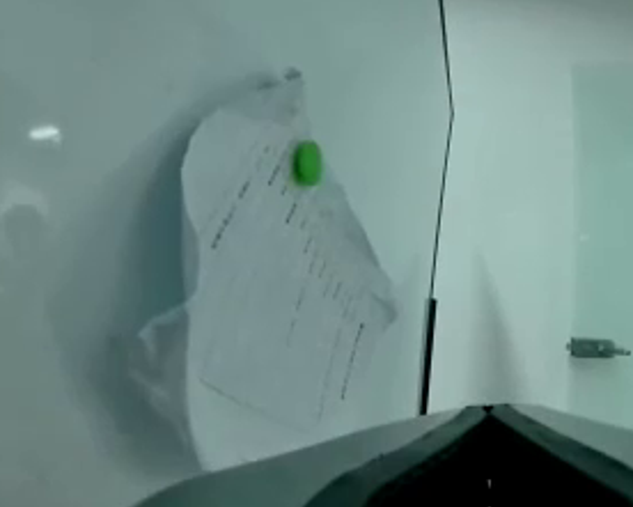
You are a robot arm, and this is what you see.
> Range to pixel (262, 345) in millimetres? No need to be exact. Digits only.
215
> Depth estimate for pixel (276, 49), please. Use millimetres. No need to be exact. Digits only.
195
> Please tell me the depth of pixel (335, 258) as seen from the camera. Use millimetres. No need to be exact. Digits only.
300
> Quick one: depth of pixel (420, 207) in millimetres? No need to be exact. Digits only.
638
> From the camera's point of view, is pixel (524, 118) more than 600 millimeters away?
yep
> does pixel (448, 342) sit closer to the lens than pixel (301, 315) does
nope
